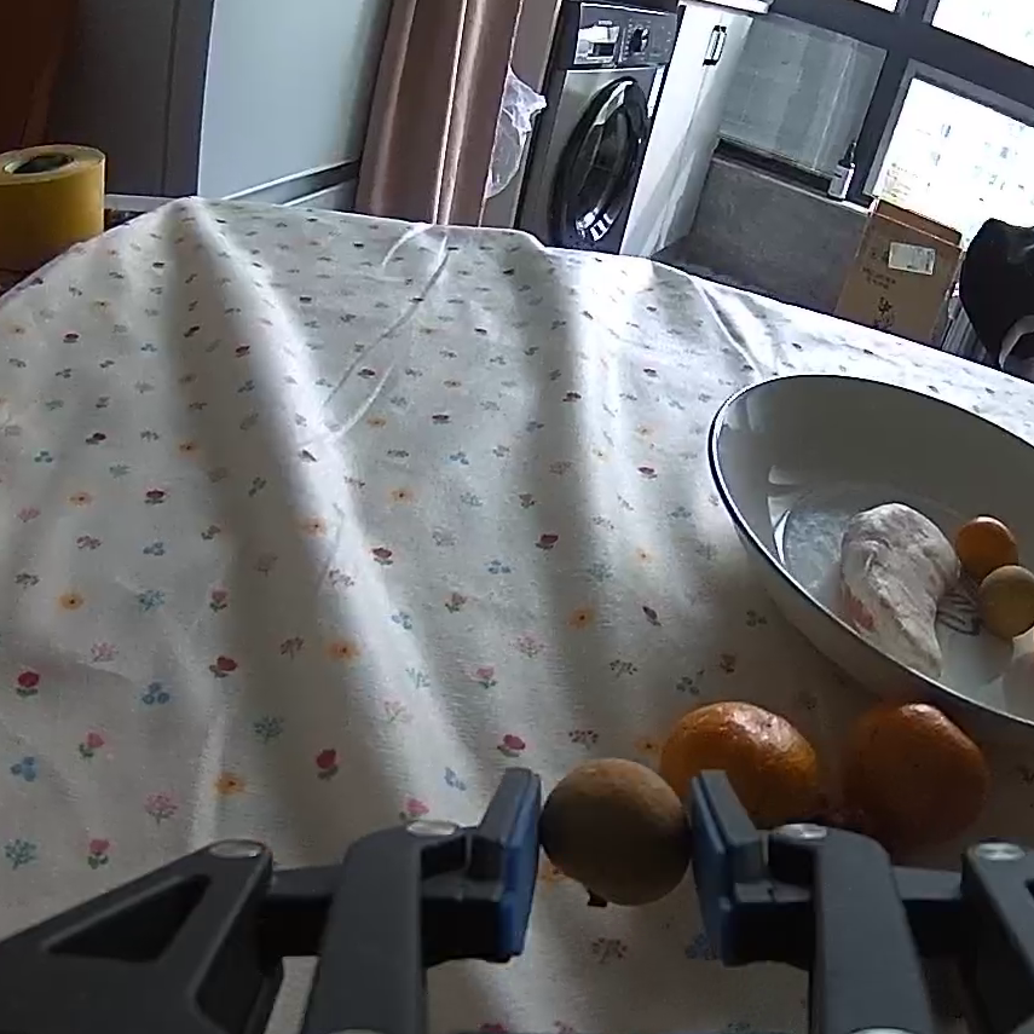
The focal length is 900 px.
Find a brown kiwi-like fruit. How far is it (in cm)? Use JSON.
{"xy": [614, 831], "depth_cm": 12.9}
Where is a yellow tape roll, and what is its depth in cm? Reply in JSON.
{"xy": [36, 198], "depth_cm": 36.6}
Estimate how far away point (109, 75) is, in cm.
78.1
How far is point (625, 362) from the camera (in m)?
0.43
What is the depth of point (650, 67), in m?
1.85
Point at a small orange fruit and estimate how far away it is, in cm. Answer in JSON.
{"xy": [755, 744], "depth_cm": 21.2}
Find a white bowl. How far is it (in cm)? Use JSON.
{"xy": [802, 449], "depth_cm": 35.8}
